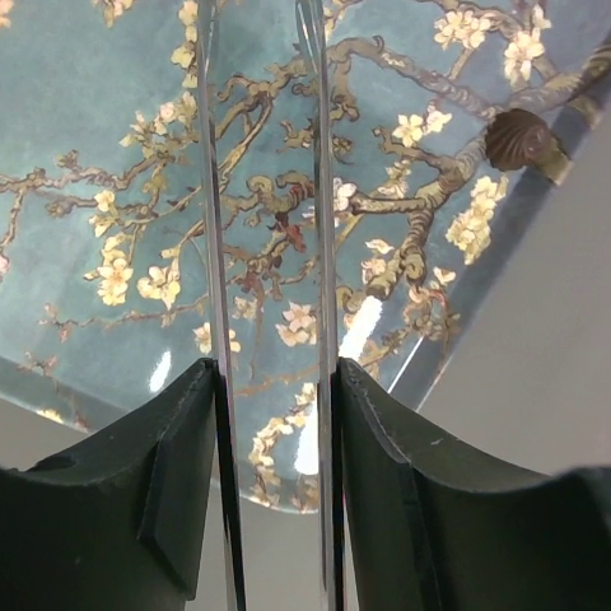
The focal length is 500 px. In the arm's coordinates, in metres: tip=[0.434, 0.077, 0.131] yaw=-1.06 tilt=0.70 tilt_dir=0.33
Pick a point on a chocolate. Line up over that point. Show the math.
Chocolate: pixel (518, 136)
Where the gripper would land: (247, 307)
Offset right in the picture: about 0.135 m
Offset up in the picture: about 0.083 m
Picture right, in the arm's axes = (cos(yaw), sin(yaw)) = (cos(-1.06), sin(-1.06)) = (0.489, -0.872)
Picture up, in the arm's axes = (-sin(yaw), cos(yaw)) = (0.872, 0.489)
Move = offset right * picture right + offset up * picture up = 0.135 * (0.489, -0.872) + 0.083 * (0.872, 0.489) = (0.138, -0.077) m
Target = tip + move = (0.434, 0.077) + (0.138, -0.077) = (0.572, 0.000) m
Length of the move = sqrt(0.138^2 + (-0.077)^2) = 0.158 m
Lined up already (within 0.02 m)? 0.158 >= 0.02, so no
